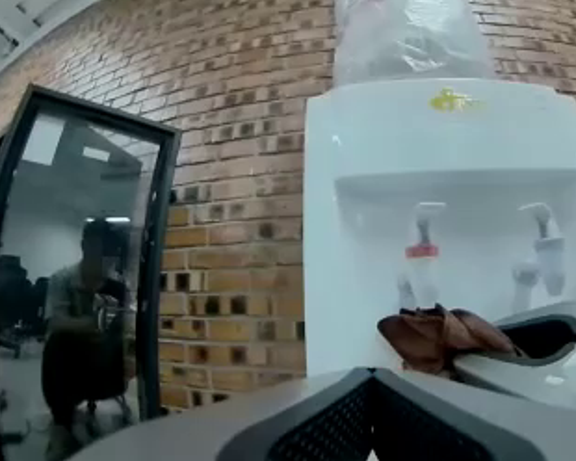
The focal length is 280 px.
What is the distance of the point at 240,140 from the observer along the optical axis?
31.52 inches

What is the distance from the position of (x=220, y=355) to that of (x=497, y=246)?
66.1cm

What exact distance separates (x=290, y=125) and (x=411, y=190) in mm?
601

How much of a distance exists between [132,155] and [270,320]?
49.7cm

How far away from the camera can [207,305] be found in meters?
0.72

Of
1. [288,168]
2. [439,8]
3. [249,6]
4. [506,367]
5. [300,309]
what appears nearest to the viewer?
[506,367]

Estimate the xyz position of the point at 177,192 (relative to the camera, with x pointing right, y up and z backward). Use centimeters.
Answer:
(-32.3, 10.9, -82.5)

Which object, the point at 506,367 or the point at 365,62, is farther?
the point at 365,62

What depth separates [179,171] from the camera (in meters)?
0.84

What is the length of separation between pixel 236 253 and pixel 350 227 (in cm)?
51.8

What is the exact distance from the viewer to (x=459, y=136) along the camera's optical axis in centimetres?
20.7

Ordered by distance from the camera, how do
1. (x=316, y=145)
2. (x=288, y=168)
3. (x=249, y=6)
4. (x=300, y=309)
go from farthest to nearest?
(x=249, y=6), (x=288, y=168), (x=300, y=309), (x=316, y=145)

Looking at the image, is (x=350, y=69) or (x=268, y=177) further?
(x=268, y=177)

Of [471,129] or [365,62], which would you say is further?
[365,62]

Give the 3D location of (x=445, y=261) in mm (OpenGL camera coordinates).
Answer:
(137, -28, -220)

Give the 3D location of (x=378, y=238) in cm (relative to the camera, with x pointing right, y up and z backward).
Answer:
(8.0, -0.8, -24.2)

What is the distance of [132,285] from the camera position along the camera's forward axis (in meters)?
0.59

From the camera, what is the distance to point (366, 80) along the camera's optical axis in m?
0.33

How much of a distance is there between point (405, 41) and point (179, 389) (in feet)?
2.89

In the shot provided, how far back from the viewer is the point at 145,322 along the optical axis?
56.6cm

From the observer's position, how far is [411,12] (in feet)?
0.97

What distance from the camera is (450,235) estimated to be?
0.733ft

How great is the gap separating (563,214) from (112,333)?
2.474 ft
